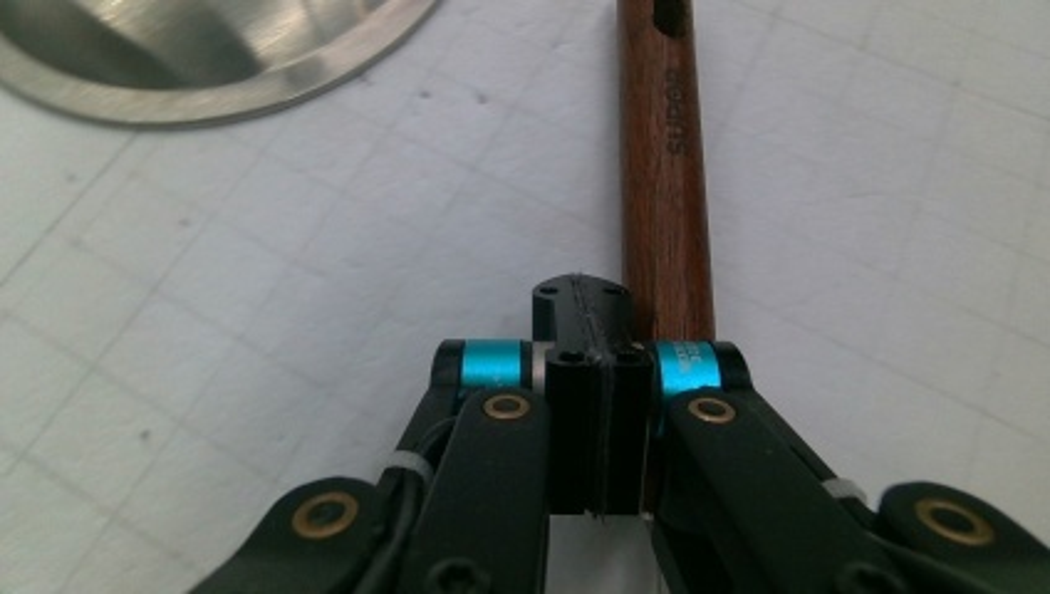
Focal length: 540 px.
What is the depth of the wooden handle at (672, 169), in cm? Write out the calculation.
Real span ≈ 1.4 cm
Endpoints: (622, 172), (701, 168)
Span in pixels = √((701 − 622)² + (172 − 168)²) = 79 px
Distance from the camera = focal length × real span ÷ span in pixels = 540 × 1.4 ÷ 79 = 9.6 cm
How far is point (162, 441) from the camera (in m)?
0.106
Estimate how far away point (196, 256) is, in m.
0.119
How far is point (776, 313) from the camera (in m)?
0.115
